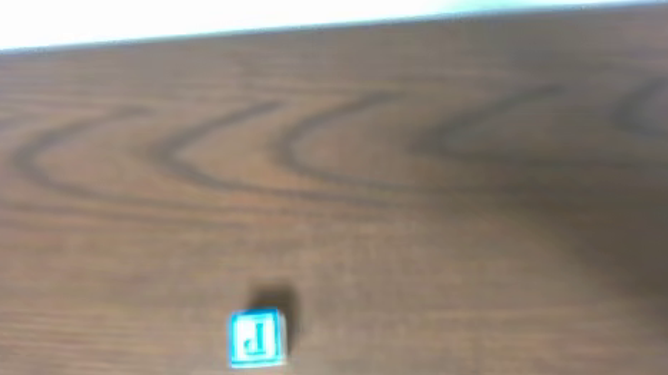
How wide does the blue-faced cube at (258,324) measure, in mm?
Best guess: 34 mm.
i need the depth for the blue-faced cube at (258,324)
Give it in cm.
Depth: 28.1 cm.
